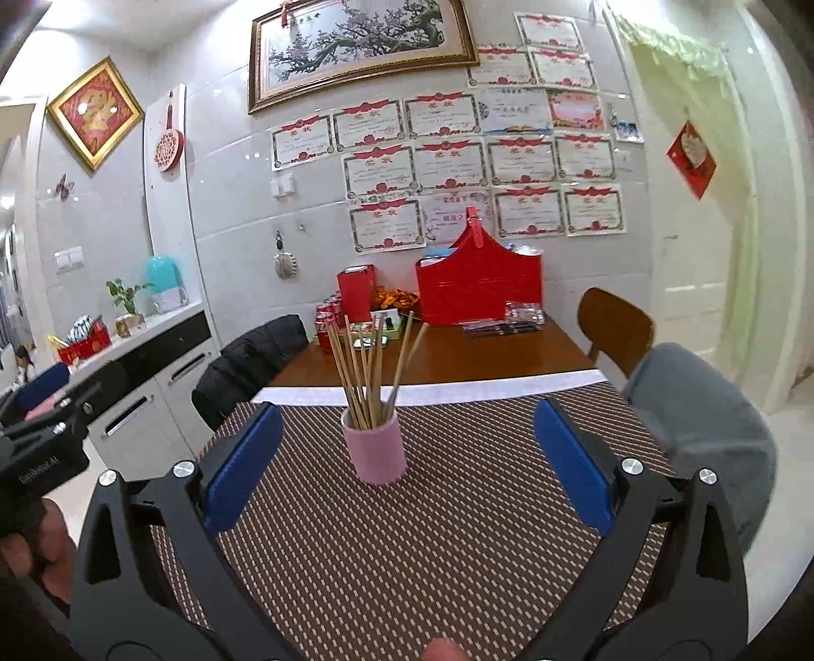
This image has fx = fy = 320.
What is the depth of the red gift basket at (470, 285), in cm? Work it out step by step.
True size ≈ 40.3 cm
Edge pixels: (416, 272), (540, 256)
Apparent size = √((540 - 416)² + (272 - 256)²) = 125 px
Depth = focal length × true size / apparent size = 320 × 40.3 / 125 = 103.2 cm
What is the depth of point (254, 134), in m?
1.078
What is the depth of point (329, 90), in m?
0.996
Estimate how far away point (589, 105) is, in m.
0.891
